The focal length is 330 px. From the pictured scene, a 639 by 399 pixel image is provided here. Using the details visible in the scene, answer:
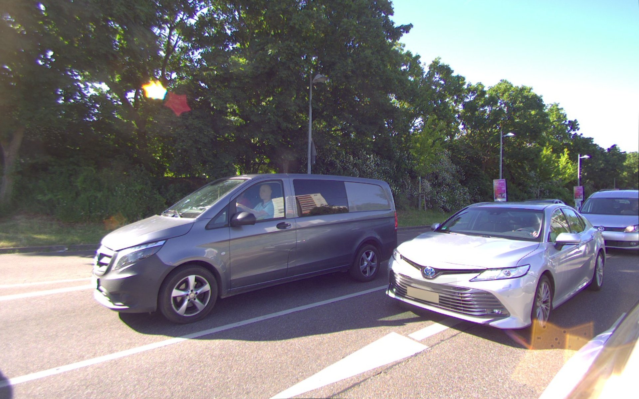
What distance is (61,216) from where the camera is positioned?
36.2 feet

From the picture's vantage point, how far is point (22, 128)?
10.6 m

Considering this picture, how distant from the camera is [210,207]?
4235 mm

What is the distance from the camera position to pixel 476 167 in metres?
30.3

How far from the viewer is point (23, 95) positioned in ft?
31.3

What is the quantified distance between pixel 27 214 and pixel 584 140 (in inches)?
2394

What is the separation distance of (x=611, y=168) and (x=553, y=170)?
2116cm

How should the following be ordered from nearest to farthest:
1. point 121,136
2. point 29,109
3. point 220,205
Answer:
1. point 220,205
2. point 29,109
3. point 121,136

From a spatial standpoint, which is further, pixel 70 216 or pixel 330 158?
pixel 330 158

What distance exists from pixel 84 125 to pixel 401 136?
20163 mm

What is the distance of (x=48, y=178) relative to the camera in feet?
38.6

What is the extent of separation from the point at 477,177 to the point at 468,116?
5527 mm

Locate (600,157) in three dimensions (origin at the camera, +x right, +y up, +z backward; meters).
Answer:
(40.59, 5.25, -46.95)

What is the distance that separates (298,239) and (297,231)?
0.13 meters

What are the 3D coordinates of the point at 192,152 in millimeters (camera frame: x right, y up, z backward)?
(-4625, 1586, -12468)

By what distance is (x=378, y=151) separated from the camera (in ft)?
85.9

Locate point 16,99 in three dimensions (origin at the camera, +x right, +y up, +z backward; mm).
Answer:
(-8507, 2625, -9393)

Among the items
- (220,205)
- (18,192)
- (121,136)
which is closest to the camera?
(220,205)

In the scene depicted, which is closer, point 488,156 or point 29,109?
point 29,109

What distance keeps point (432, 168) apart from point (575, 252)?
59.3 feet

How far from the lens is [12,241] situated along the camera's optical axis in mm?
8888

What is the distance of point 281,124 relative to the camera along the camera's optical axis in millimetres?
13872

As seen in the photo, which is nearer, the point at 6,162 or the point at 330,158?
the point at 6,162
